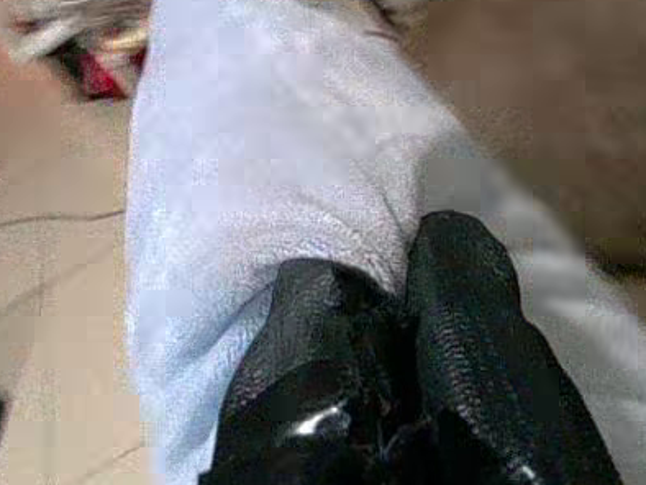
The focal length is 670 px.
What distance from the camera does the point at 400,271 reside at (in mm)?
86

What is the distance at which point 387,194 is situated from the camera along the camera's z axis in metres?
0.098

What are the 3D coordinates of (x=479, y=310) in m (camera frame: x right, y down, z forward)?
(0.017, 0.007, 0.071)

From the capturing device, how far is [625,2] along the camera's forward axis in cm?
46.5

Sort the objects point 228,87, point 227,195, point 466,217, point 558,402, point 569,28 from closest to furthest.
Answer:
point 558,402 → point 466,217 → point 227,195 → point 228,87 → point 569,28

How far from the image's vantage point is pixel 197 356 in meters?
0.099

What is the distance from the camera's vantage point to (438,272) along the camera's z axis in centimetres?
7.6

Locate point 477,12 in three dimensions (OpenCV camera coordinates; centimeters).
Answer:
(12.5, -18.5, 51.7)

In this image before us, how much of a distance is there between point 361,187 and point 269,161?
0.066 feet

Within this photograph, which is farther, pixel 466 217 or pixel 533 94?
pixel 533 94

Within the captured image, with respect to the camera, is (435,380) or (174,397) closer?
(435,380)

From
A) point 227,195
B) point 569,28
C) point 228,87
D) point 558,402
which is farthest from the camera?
point 569,28

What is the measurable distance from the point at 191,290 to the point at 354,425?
4.4 cm

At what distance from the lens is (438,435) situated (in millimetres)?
65

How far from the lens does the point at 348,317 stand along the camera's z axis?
71 millimetres

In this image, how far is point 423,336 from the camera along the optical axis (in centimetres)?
7.1

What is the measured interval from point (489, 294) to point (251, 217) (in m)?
0.039

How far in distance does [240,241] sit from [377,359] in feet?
0.113

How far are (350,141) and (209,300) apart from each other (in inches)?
1.49

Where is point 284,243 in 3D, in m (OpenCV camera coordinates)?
(-0.005, 0.000, 0.091)

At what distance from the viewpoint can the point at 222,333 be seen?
96 mm

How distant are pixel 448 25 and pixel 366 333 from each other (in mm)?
510

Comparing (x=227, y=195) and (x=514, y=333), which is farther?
(x=227, y=195)
